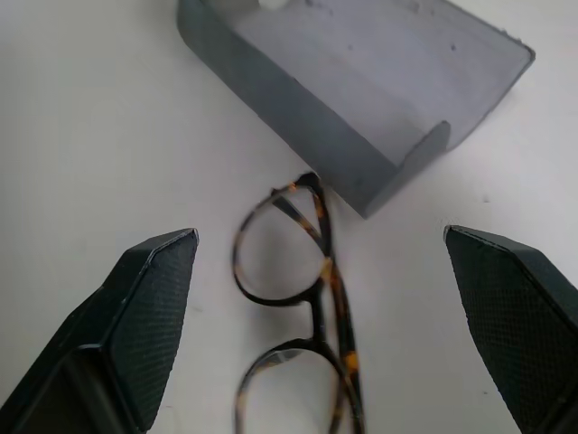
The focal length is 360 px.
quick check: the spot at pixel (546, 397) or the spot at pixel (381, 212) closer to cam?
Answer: The spot at pixel (546, 397)
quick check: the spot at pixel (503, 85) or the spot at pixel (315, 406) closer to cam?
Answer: The spot at pixel (315, 406)
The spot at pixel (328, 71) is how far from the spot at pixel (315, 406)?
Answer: 0.163 meters
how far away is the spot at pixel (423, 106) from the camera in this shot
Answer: 0.185 meters
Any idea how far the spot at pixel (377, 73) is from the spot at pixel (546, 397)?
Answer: 0.174 meters
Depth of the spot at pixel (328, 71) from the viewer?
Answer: 0.196 meters
